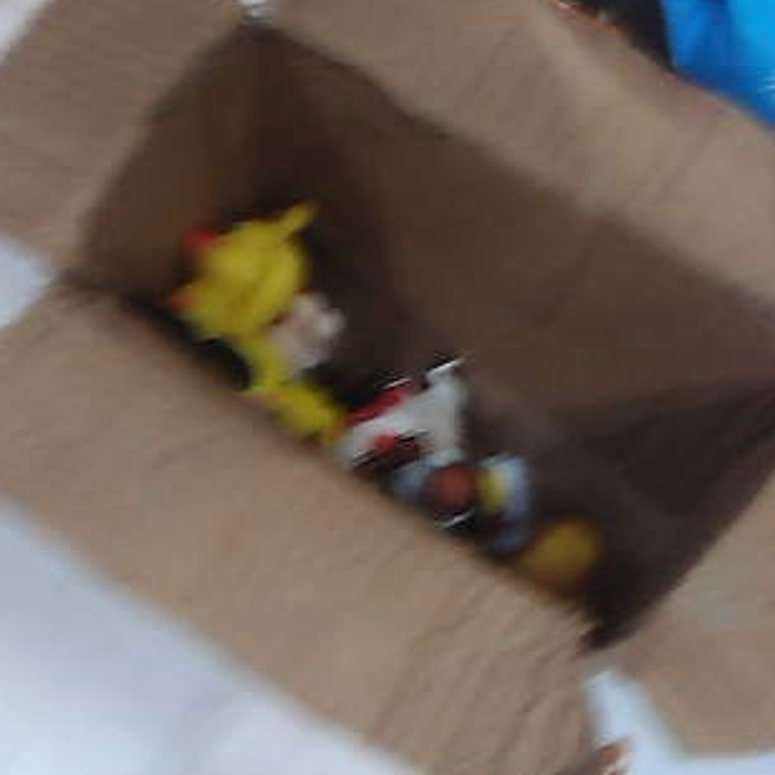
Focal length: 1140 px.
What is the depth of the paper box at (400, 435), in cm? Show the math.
Real span ≈ 20.6 cm
Endpoints: (255, 668), (639, 56)
Apparent span = √((639 - 255)² + (668 - 56)²) = 722 px
Depth = focal length · real span / apparent span = 1140 · 20.6 / 722 = 32.5 cm
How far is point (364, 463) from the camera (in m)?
0.384
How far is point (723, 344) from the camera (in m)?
0.329
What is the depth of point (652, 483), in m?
0.414
